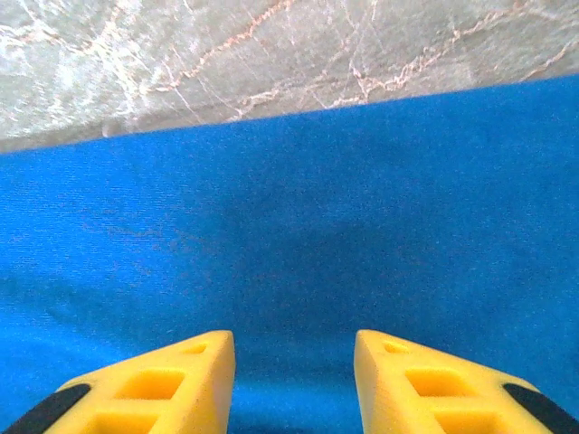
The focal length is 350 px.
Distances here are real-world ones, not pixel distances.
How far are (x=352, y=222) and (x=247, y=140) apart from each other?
0.121 ft

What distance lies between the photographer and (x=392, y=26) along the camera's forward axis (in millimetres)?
91

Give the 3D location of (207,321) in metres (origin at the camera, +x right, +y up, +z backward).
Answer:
(-0.026, -0.033, -0.108)

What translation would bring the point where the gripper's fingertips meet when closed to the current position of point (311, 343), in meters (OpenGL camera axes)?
(0.005, -0.002, -0.009)

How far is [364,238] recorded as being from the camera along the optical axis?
0.319 feet

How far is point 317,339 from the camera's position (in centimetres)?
10.2

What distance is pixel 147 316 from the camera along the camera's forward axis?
0.111m

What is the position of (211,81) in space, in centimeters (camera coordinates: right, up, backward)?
(-2.3, 3.7, -10.0)

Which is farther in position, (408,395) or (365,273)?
(365,273)

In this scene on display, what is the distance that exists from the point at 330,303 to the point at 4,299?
10.8 centimetres

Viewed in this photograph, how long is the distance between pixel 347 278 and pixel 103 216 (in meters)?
0.076

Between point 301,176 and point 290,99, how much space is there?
2.1 centimetres

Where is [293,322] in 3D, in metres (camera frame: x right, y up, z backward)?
(0.000, -0.032, -0.103)

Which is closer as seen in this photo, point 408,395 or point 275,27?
point 408,395

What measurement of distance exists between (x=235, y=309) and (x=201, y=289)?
0.012 metres

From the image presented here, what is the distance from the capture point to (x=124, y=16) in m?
0.101

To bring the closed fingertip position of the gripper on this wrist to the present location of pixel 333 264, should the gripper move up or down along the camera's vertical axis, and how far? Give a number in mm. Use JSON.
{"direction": "up", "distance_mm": 21}

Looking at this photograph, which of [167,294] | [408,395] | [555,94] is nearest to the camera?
[408,395]

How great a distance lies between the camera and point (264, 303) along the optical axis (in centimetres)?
10.3

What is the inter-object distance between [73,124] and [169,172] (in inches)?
1.38

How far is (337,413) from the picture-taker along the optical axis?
0.343 ft

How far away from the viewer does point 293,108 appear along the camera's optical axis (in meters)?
0.097

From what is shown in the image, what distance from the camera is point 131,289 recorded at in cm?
11.1

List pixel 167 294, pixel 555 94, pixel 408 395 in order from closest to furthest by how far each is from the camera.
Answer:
pixel 408 395 < pixel 555 94 < pixel 167 294

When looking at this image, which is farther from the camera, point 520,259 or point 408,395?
point 520,259

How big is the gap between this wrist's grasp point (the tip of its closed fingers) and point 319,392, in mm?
23

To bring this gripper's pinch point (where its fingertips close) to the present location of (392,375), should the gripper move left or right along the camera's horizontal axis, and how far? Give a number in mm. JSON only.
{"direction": "right", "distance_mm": 18}
